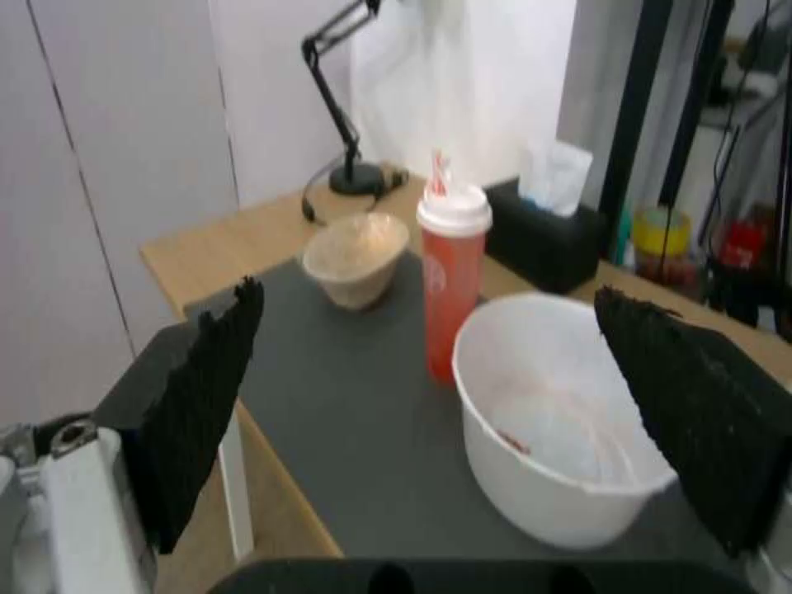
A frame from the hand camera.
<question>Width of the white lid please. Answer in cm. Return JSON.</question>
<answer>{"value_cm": 5.9}</answer>
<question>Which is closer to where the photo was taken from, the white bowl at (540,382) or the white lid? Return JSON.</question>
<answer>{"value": "white lid"}</answer>
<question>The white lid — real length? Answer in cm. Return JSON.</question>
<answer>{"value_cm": 8.5}</answer>
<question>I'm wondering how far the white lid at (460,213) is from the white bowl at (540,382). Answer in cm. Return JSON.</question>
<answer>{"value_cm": 20.5}</answer>
